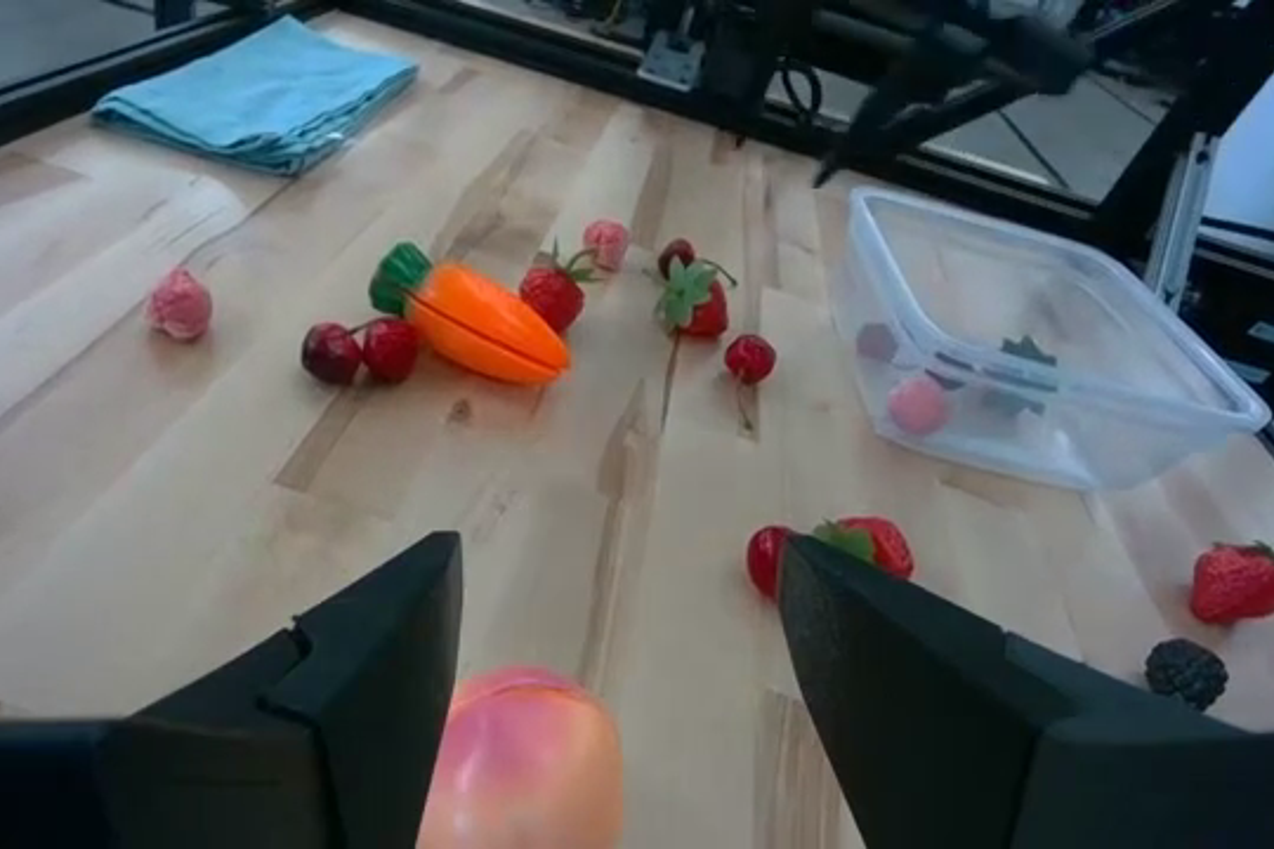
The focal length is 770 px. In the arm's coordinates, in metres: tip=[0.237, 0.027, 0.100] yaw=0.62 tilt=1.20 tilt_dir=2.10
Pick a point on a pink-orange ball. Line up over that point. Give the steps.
Pink-orange ball: at (520, 755)
Spot straight below the gripper: (503, 836)
Error right in the picture ~ 0.002 m
Error up in the picture ~ 0.017 m
Picture right, in the arm's axes = (cos(yaw), sin(yaw)) = (cos(0.62), sin(0.62)) = (0.814, 0.581)
Picture up, in the arm's axes = (-sin(yaw), cos(yaw)) = (-0.581, 0.814)
Move = error right * picture right + error up * picture up = 0.002 * (0.814, 0.581) + 0.017 * (-0.581, 0.814) = (-0.008, 0.015) m
Goal = tip + move = (0.237, 0.027) + (-0.008, 0.015) = (0.229, 0.042) m
Distance to move = sqrt((-0.008)**2 + 0.015**2) = 0.017 m
Lined up to begin with (within 0.02 m)? 0.017 < 0.02, so yes
